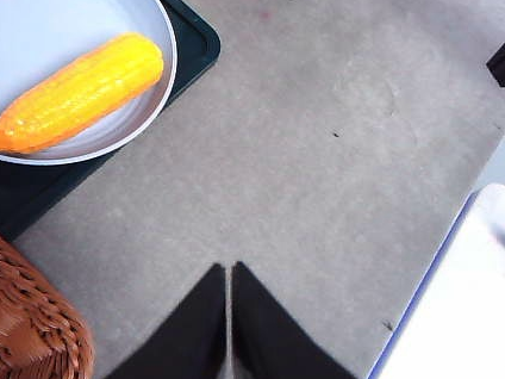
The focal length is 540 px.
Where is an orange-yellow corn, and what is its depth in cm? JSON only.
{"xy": [105, 78], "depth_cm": 39.4}
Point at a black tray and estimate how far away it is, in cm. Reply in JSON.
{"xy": [7, 193], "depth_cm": 37.5}
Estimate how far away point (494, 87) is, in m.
0.579
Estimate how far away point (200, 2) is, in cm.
50.9
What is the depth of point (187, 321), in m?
0.092
